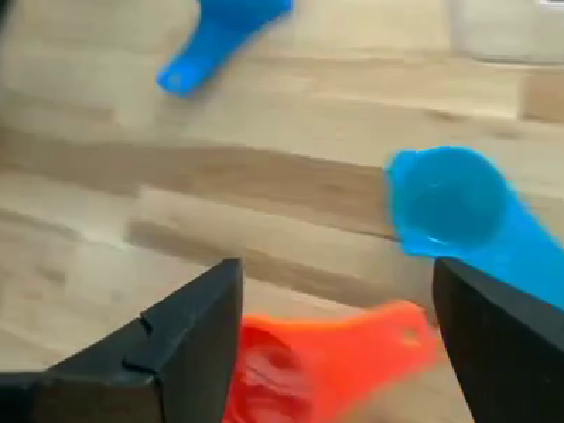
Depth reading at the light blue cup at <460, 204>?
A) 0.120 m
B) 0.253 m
B) 0.253 m
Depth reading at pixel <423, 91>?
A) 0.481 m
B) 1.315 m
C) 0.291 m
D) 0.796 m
C) 0.291 m
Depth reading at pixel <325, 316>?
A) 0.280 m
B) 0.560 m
A) 0.280 m
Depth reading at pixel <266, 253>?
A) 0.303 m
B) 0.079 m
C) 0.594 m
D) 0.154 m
A) 0.303 m
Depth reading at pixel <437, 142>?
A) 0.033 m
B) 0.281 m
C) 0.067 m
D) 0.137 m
B) 0.281 m
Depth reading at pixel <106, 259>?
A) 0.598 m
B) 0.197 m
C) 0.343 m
C) 0.343 m
